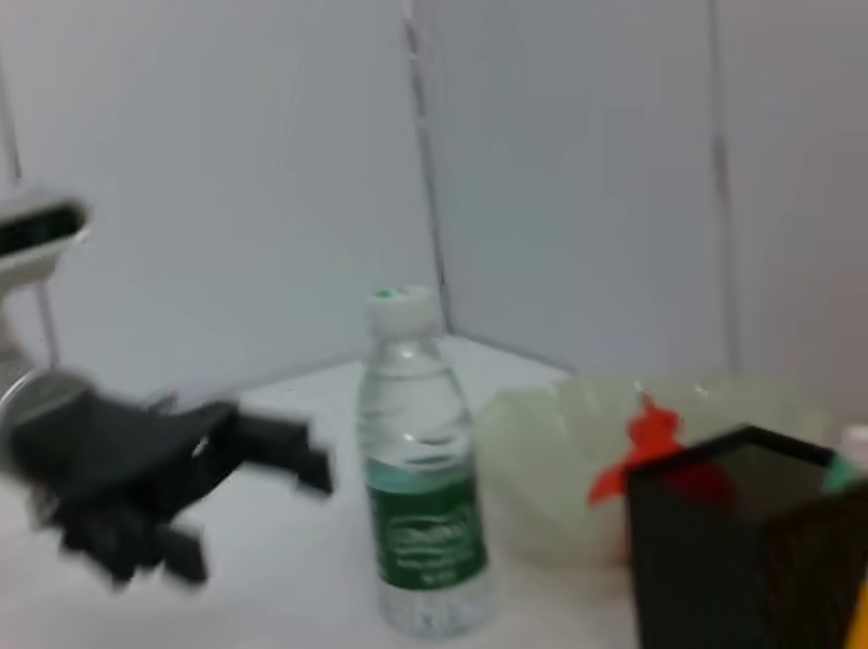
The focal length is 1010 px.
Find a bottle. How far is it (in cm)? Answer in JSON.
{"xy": [422, 476], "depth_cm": 50.1}
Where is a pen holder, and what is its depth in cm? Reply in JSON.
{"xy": [743, 541], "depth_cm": 36.4}
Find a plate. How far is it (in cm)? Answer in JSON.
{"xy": [552, 441], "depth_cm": 67.9}
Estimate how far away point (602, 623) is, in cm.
51.2
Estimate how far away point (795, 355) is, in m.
0.673
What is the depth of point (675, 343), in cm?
77.5
